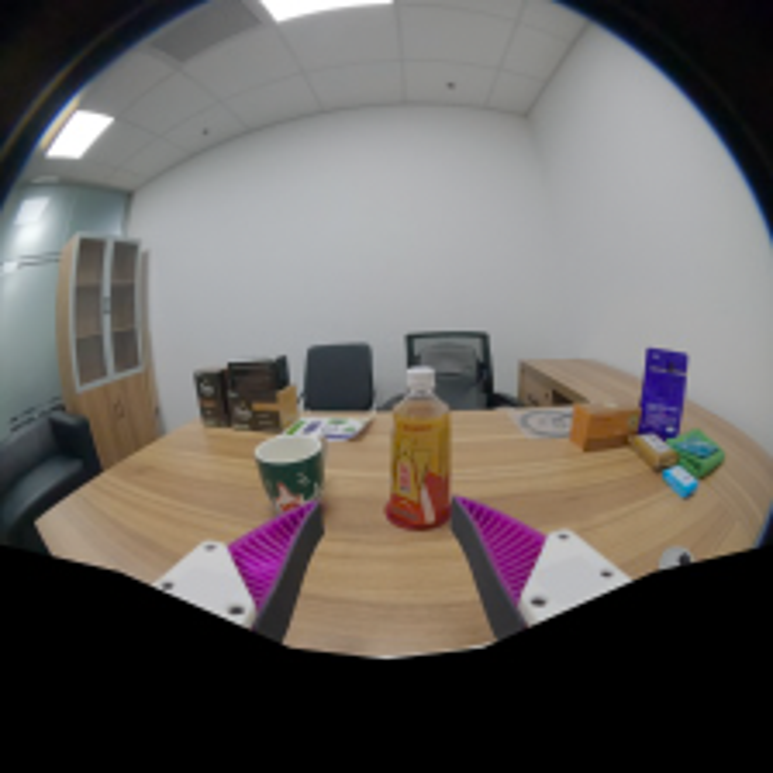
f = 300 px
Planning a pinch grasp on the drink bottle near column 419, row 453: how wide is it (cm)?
7 centimeters.
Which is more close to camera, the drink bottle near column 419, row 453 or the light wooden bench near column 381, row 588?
The light wooden bench.
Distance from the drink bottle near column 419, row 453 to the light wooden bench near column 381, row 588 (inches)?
6 inches.
